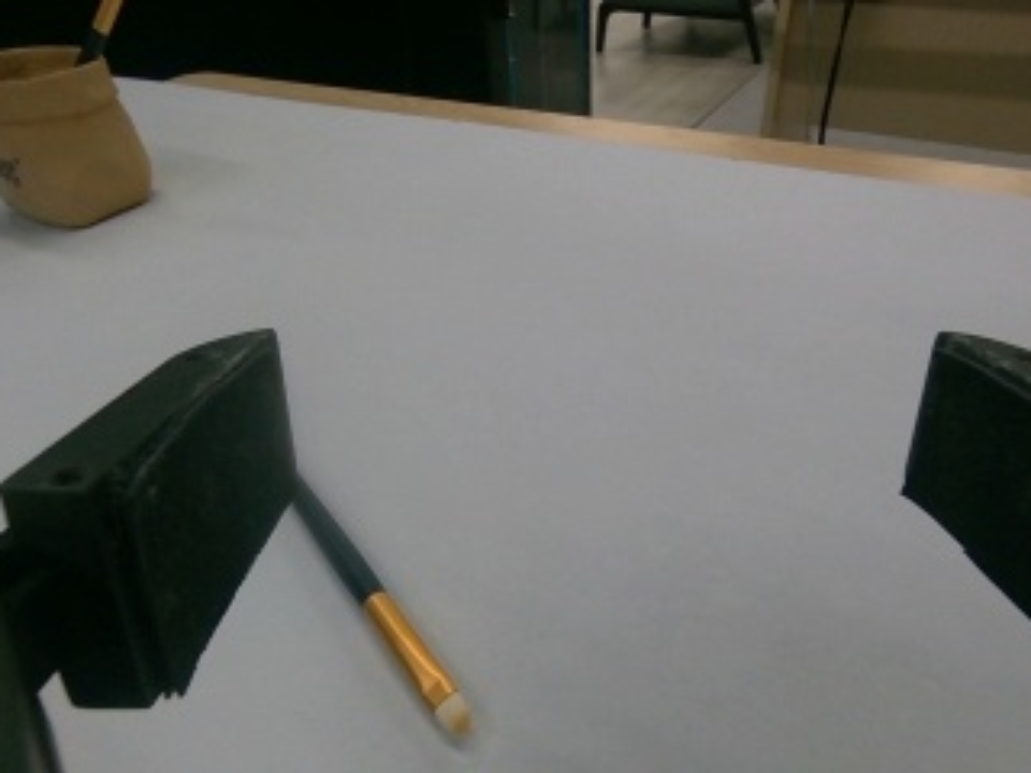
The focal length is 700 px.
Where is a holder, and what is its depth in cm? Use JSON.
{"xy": [53, 130], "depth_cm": 35.1}
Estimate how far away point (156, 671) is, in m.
0.068
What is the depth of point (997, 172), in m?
0.447
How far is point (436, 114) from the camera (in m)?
0.571
